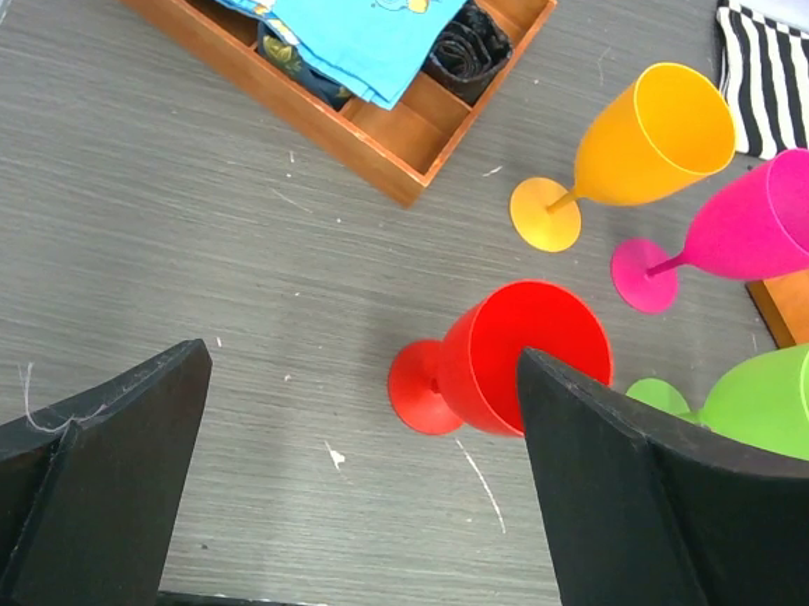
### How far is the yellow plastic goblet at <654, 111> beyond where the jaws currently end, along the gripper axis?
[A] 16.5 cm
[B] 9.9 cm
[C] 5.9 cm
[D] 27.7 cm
D

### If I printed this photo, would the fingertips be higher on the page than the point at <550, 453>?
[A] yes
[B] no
A

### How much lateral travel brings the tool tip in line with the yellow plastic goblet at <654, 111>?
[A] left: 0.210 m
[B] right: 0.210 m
B

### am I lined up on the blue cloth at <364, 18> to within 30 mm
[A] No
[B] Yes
A

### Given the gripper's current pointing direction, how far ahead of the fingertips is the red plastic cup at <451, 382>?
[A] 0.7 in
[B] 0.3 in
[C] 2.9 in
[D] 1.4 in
C

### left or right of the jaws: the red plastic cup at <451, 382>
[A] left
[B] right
B

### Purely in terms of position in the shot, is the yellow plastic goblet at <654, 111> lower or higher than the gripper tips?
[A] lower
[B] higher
B

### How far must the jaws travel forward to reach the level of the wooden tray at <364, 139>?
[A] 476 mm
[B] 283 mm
B

